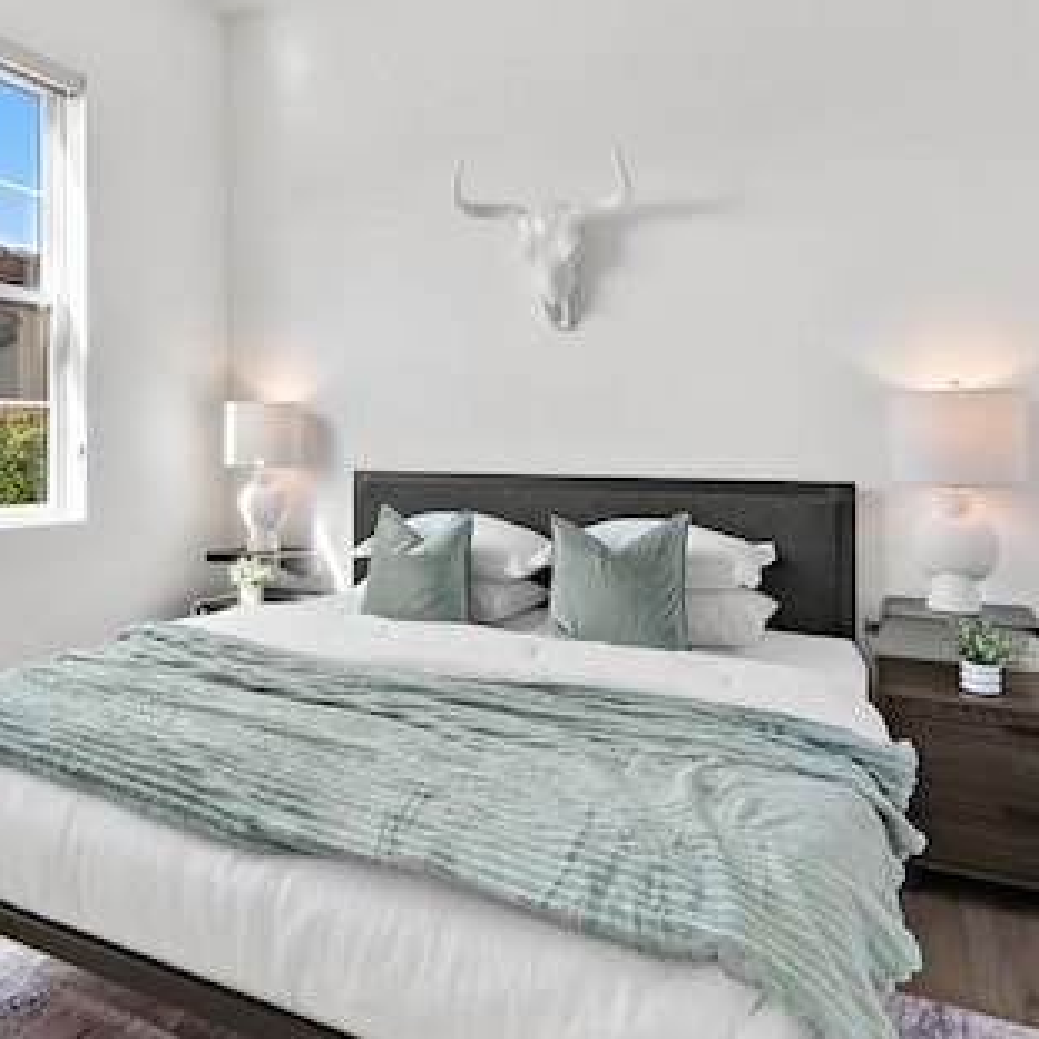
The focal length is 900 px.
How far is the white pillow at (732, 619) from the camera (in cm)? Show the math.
Endpoints: (685, 608), (778, 608)
Actual size ≈ 28.4 cm
Size in pixels = 778 − 685 = 93 px
Distance from the camera = focal length × actual size / size in pixels = 900 × 28.4 / 93 = 274.8 cm
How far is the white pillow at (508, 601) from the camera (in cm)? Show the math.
Endpoints: (469, 601), (545, 601)
Actual size ≈ 26.1 cm
Size in pixels = 545 − 469 = 76 px
Distance from the camera = focal length × actual size / size in pixels = 900 × 26.1 / 76 = 309.1 cm
